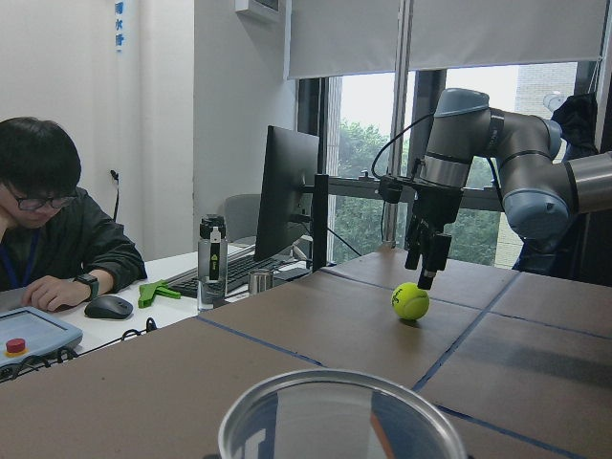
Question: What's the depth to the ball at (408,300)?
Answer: roughly 78.5 centimeters

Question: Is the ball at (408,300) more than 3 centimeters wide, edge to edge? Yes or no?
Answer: yes

